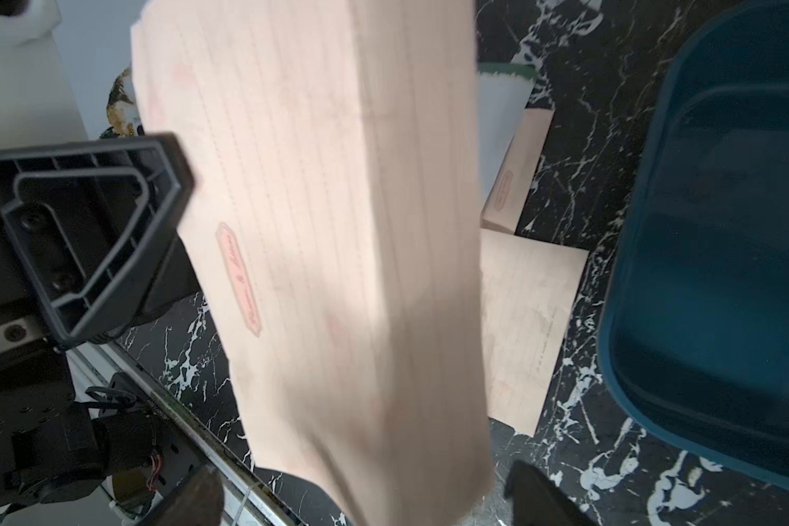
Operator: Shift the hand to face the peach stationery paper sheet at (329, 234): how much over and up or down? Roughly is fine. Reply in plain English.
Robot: Move the gripper 1 centimeter to the left and 6 centimeters up.
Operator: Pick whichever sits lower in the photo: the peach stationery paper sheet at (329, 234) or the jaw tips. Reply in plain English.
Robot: In the photo, the jaw tips appear lower than the peach stationery paper sheet at (329, 234).
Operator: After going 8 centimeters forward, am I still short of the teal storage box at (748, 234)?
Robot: Yes.
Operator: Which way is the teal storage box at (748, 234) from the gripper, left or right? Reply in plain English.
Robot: Pretty sure it's right.
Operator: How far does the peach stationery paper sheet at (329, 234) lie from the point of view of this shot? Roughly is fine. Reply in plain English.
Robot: 8 centimeters or so.
